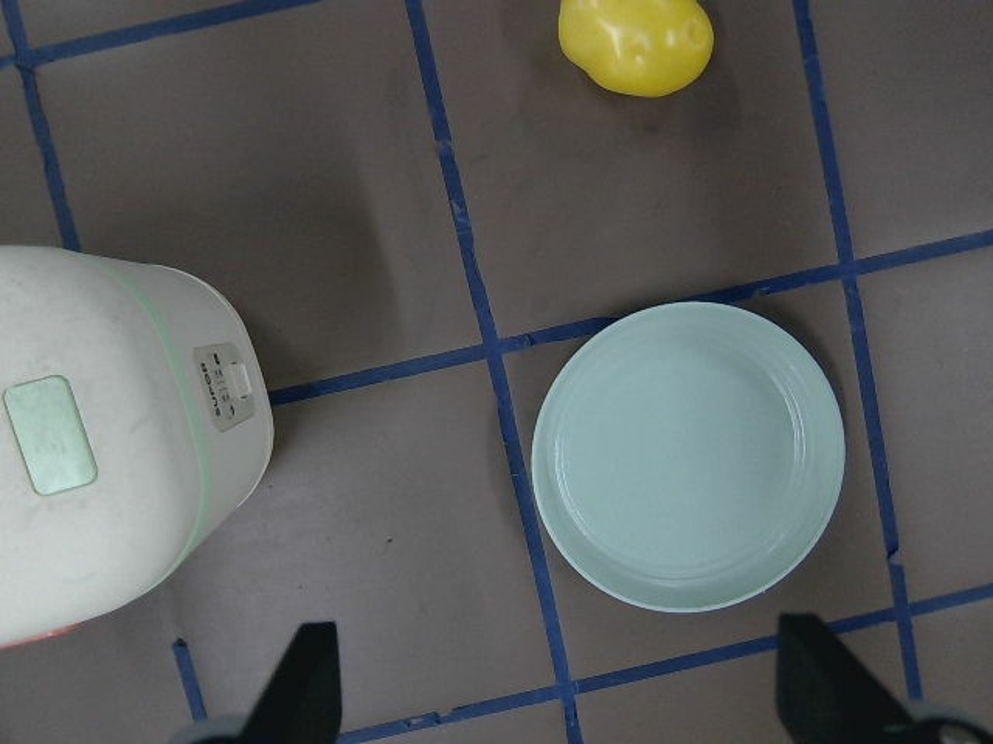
How far vertically does the small pale green button sit from the gripper's forward line, in the gripper's own frame?
Up 28 mm.
What depth would a depth sensor at the camera report for the small pale green button?
~283 mm.
To get my fingers lined up with the small pale green button, which way and how far do I move sideways?
Left 192 mm.
